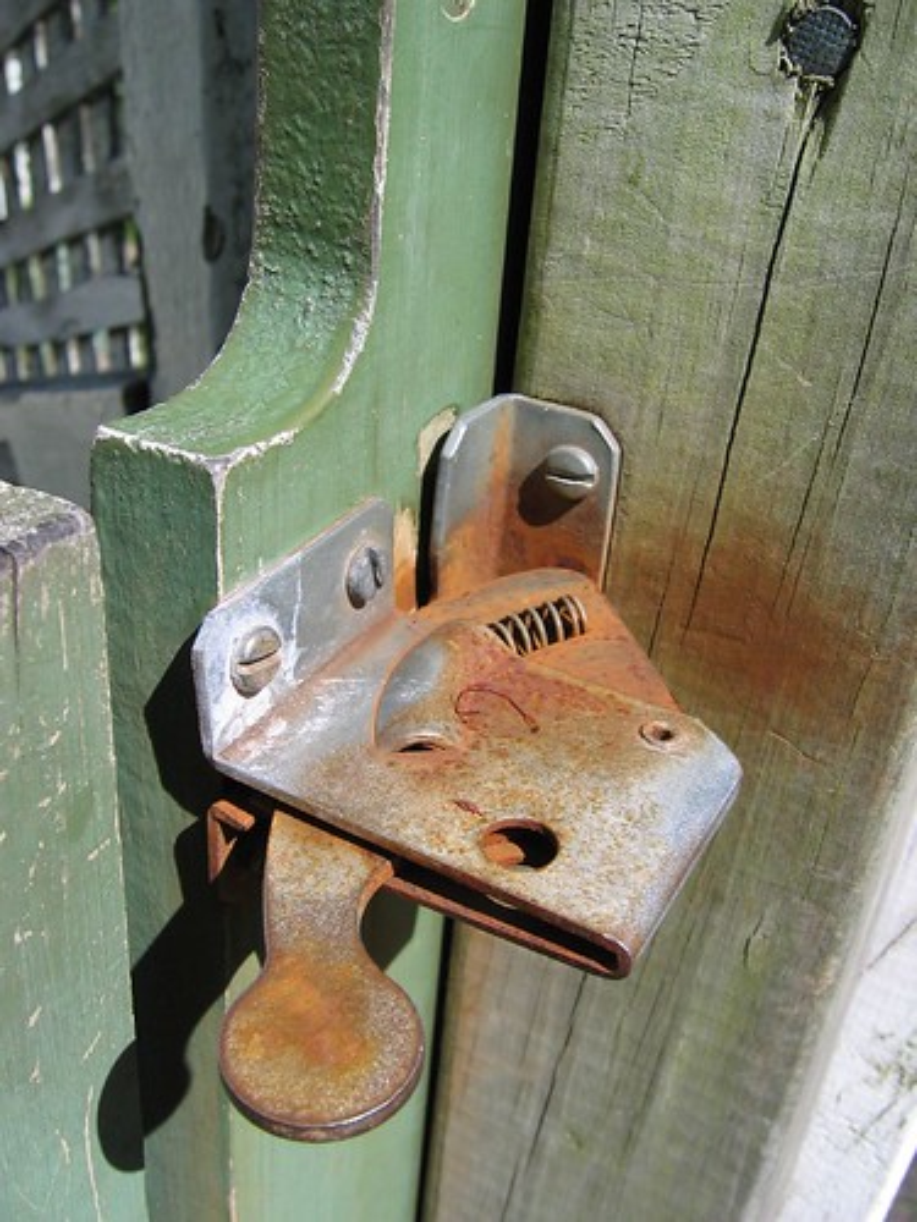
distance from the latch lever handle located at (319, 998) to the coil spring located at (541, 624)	83 millimetres.
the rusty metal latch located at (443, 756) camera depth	292 millimetres.
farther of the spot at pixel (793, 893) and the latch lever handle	The spot at pixel (793, 893).
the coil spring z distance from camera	323 millimetres.
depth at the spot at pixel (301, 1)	275 millimetres.
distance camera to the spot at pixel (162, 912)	318 millimetres.
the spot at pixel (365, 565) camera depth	306 millimetres.
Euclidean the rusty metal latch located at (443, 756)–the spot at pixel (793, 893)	85 millimetres.
